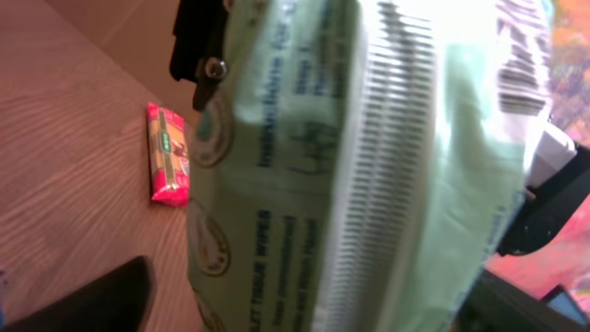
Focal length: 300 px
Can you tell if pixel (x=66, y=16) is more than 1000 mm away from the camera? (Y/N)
N

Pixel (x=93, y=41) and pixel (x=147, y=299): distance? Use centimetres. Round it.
85 cm

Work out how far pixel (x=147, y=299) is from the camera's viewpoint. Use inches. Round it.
4 in

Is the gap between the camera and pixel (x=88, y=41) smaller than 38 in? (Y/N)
Y

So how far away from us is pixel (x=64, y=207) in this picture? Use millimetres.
379 mm

